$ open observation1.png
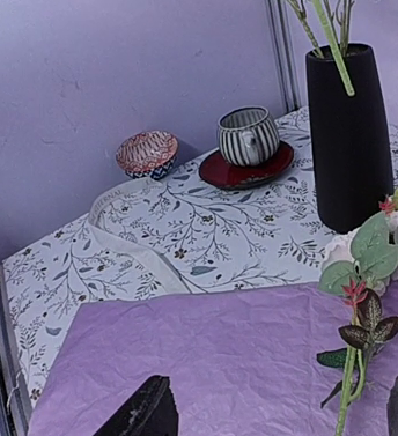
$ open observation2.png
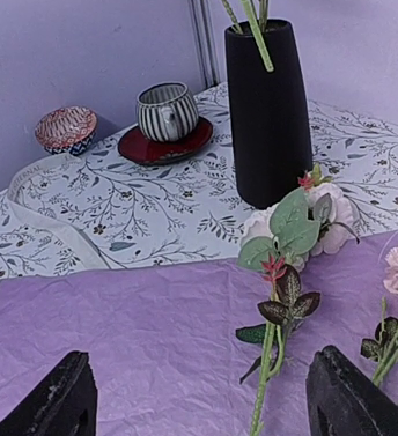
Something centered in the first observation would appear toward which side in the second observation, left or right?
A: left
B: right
A
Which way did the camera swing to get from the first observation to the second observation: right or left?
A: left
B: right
B
